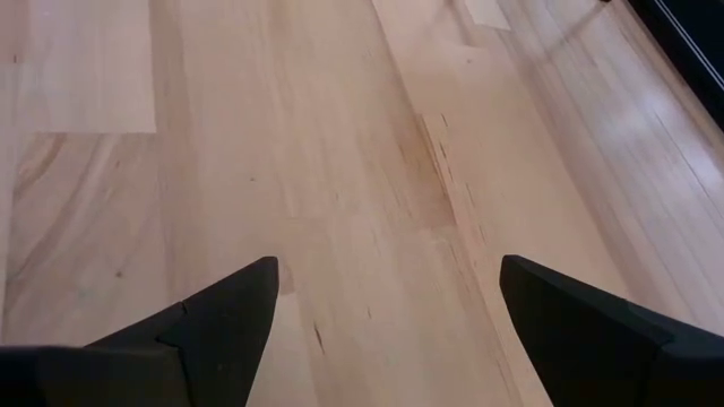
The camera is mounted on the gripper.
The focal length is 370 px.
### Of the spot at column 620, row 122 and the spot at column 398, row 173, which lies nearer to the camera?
Comparing how far the spot at column 620, row 122 and the spot at column 398, row 173 are from the camera, the nearer is the spot at column 398, row 173.

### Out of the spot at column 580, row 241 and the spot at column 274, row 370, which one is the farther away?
Between the spot at column 274, row 370 and the spot at column 580, row 241, the one that lies farther from the camera is the spot at column 580, row 241.

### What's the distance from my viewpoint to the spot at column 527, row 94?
From the lens, the spot at column 527, row 94 is about 27.8 cm away.

